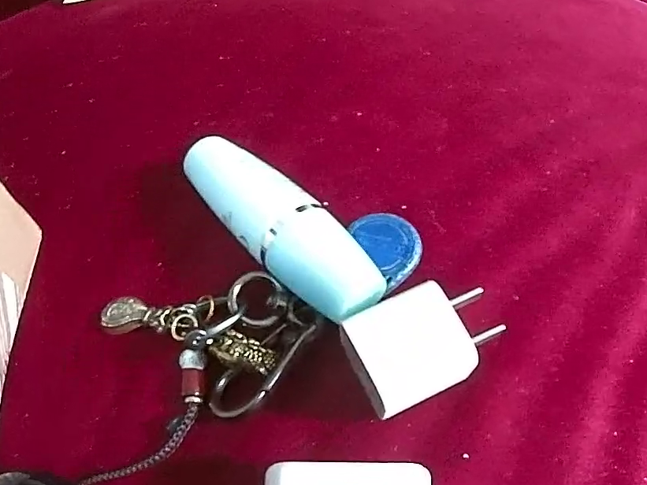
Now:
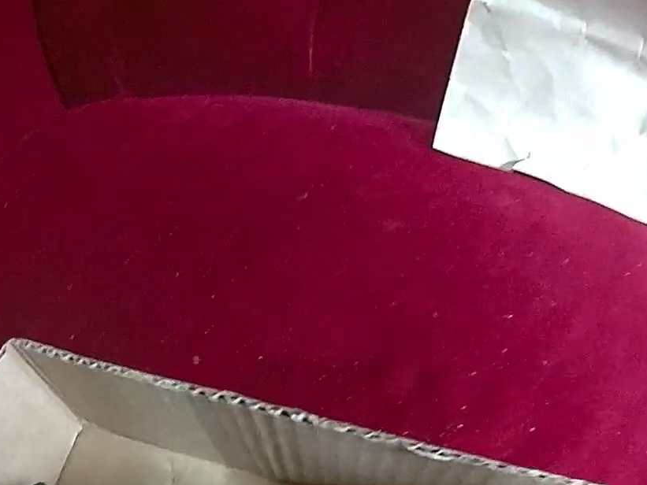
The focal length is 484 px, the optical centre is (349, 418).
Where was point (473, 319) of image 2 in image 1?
[40, 101]
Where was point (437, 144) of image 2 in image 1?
[68, 0]
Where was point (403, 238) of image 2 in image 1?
[11, 76]
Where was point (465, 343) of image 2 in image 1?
[27, 120]
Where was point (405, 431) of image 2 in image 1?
out of view
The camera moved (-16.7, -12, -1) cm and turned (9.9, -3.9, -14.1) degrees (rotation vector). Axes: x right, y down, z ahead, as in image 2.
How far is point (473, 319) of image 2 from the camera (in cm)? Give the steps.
Match in image 1: (40, 101)
Lens distortion: too large to triangulate
Depth ≈ 22.3 cm
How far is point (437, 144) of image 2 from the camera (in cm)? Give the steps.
Match in image 1: (68, 0)
Lens distortion: too large to triangulate
Depth ≈ 27.1 cm
